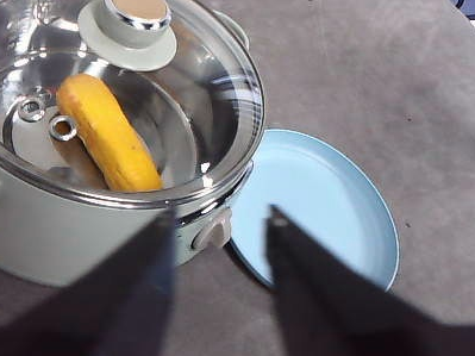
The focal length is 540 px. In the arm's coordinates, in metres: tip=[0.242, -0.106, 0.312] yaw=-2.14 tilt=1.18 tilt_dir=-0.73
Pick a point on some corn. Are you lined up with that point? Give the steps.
Corn: pixel (108, 131)
Spot straight below the gripper: below the picture
Offset right in the picture: about -0.017 m
Offset up in the picture: about 0.204 m
Picture right, in the arm's axes = (cos(yaw), sin(yaw)) = (cos(-2.14), sin(-2.14)) = (-0.539, -0.842)
Picture up, in the arm's axes = (-sin(yaw), cos(yaw)) = (0.842, -0.539)
Move = offset right * picture right + offset up * picture up = -0.017 * (-0.539, -0.842) + 0.204 * (0.842, -0.539) = (0.181, -0.096) m
Goal = tip + move = (0.242, -0.106) + (0.181, -0.096) = (0.423, -0.202) m
Length of the move = sqrt(0.181^2 + (-0.096)^2) = 0.205 m
Lined up (within 0.02 m)? 0.205 >= 0.02, so no
